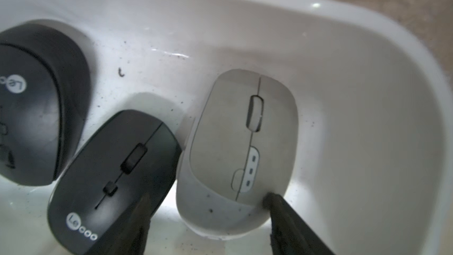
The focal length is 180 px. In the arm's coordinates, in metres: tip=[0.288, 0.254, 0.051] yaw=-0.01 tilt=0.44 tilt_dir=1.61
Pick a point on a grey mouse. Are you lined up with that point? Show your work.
Grey mouse: at (241, 145)
Going straight down, the gripper lands at: (209, 206)
Offset right in the picture ≈ 0.017 m
Offset up in the picture ≈ 0.031 m
Picture right, in the arm's axes = (cos(yaw), sin(yaw)) = (cos(-0.01), sin(-0.01)) = (1.000, -0.010)
Picture up, in the arm's axes = (-sin(yaw), cos(yaw)) = (0.010, 1.000)
Move = offset right · picture right + offset up · picture up = 0.017 · (1.000, -0.010) + 0.031 · (0.010, 1.000) = (0.017, 0.031) m
Target = tip + move = (0.288, 0.254) + (0.017, 0.031) = (0.305, 0.285) m
Length of the move = √(0.017² + 0.031²) = 0.035 m
Lined up (within 0.02 m)? 0.035 ≥ 0.02, so no
